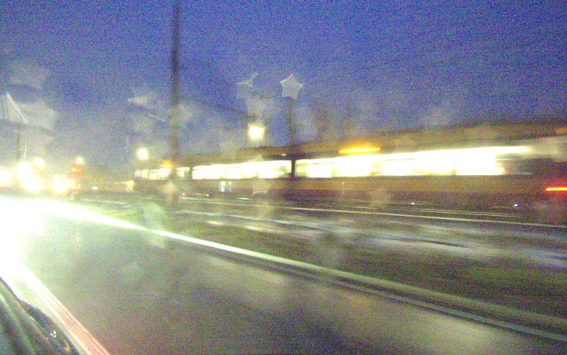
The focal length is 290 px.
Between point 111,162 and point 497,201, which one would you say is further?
point 111,162

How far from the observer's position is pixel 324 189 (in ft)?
53.6

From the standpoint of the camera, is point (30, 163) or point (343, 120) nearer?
point (30, 163)

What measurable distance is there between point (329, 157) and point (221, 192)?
970 centimetres

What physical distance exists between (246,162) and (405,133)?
10831 millimetres

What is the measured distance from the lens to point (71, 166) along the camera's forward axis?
21480 millimetres

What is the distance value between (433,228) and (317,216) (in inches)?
142

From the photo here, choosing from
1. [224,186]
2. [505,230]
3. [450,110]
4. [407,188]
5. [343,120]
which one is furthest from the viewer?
[343,120]

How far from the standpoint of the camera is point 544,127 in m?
10.5

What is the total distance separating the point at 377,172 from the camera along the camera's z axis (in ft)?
46.8

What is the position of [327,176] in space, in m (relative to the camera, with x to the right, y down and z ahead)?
(2.67, -0.01, 16.31)

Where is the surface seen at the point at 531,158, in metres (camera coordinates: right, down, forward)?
(9.14, -0.62, 10.68)

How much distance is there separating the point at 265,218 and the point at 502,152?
9.30 metres

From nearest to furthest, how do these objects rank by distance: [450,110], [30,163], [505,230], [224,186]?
1. [505,230]
2. [450,110]
3. [224,186]
4. [30,163]

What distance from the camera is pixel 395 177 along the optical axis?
543 inches

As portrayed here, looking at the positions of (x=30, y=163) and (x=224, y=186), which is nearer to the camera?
(x=224, y=186)

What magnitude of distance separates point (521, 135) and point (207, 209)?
13142 millimetres

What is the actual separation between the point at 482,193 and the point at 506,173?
103 centimetres

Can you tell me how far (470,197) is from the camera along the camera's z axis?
1199 centimetres

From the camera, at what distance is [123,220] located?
10811mm

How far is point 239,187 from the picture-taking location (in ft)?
68.4

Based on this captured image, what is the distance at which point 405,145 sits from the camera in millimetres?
13645

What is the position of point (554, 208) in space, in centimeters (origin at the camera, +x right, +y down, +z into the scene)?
(954, 108, 1020)
